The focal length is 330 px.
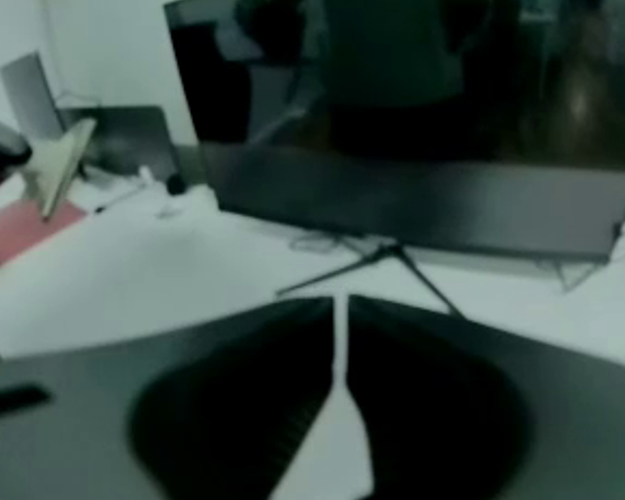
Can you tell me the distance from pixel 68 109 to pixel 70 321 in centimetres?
89.2

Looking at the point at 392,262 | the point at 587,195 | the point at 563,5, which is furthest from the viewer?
the point at 392,262

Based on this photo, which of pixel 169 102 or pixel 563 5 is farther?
pixel 169 102

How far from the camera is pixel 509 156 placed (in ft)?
0.987

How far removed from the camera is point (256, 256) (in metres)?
0.636

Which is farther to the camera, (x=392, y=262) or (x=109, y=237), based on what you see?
(x=109, y=237)

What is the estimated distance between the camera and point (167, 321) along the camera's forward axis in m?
0.532

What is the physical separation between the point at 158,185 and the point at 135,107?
0.803 ft

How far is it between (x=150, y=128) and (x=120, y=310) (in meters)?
0.510

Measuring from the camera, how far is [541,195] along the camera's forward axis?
0.315 meters

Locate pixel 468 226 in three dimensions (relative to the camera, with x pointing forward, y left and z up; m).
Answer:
(0.384, -0.192, 0.022)

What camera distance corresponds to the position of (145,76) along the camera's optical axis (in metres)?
0.955

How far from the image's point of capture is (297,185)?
461 mm

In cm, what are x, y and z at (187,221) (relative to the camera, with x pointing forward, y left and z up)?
(76.4, 29.7, 5.6)

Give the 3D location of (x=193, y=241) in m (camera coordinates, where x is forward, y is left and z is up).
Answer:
(0.697, 0.253, 0.011)

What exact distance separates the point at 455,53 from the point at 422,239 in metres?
0.246

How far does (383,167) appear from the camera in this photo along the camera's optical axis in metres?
0.379

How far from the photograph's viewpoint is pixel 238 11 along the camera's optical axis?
0.317 m

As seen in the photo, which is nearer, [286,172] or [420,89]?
[420,89]

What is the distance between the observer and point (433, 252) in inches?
22.45

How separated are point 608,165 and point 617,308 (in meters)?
0.265

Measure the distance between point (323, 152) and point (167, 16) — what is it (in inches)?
12.04

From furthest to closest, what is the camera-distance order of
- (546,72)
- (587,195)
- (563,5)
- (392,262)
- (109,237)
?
(109,237)
(392,262)
(587,195)
(546,72)
(563,5)
